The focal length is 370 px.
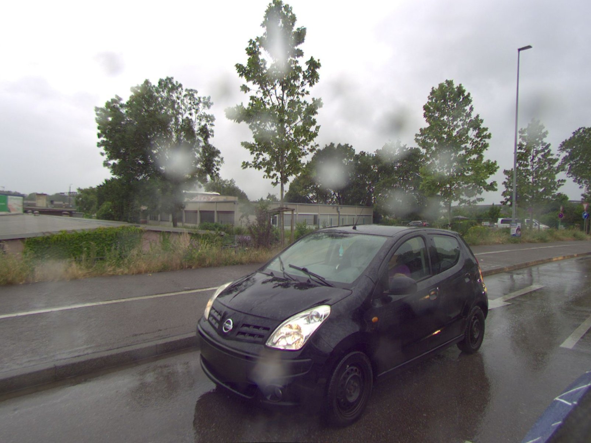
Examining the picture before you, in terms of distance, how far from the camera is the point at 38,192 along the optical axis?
56184 millimetres

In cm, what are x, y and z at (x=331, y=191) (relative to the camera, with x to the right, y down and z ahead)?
(757, -635, 7955)

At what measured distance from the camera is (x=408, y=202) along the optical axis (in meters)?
61.6

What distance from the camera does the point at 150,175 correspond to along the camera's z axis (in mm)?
31889

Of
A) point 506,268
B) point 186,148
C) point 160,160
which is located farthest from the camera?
point 186,148

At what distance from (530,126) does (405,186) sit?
46.3 meters

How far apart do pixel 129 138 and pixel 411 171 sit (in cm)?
4864

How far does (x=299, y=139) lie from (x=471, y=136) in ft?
42.8

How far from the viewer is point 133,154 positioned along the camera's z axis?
28.9m

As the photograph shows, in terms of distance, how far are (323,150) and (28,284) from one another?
70924 millimetres

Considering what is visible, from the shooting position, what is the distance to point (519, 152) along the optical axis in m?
29.4

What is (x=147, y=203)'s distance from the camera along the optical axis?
31744mm

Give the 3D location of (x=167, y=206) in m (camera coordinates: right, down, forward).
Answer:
(-11.63, -1.29, 32.47)

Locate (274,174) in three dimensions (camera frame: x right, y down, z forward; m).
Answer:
(-0.76, -1.66, 13.40)

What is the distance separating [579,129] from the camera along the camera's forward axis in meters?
49.6

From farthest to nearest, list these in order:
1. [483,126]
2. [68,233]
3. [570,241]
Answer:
[570,241] → [483,126] → [68,233]

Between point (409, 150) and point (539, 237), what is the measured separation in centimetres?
4176

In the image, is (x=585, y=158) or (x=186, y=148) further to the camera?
(x=585, y=158)

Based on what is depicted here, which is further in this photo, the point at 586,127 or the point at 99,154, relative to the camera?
the point at 586,127

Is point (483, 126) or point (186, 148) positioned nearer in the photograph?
point (483, 126)

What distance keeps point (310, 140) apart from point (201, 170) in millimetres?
28289

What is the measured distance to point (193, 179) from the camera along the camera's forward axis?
34652 mm

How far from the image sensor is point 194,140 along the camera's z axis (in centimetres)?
3907
